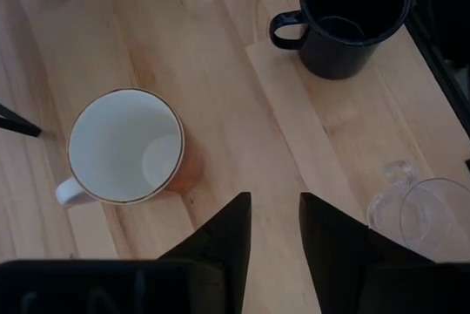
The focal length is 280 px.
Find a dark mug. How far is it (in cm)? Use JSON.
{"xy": [345, 25], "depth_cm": 35.1}
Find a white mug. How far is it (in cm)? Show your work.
Position in the image: (125, 146)
Edge pixels: (67, 146), (184, 146)
Span in pixels = 184 − 67 = 117 px
Physical span ≈ 9.3 cm
Depth = focal length × physical span / span in pixels = 280 × 9.3 / 117 = 22.3 cm
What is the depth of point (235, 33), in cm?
35.9
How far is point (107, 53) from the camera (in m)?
0.362
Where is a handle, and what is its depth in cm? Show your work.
Position in the image: (71, 195)
Edge pixels: (60, 184), (80, 203)
Span in pixels = √((80 − 60)² + (203 − 184)²) = 28 px
Physical span ≈ 2.4 cm
Depth = focal length × physical span / span in pixels = 280 × 2.4 / 28 = 24.0 cm
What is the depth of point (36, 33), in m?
0.372
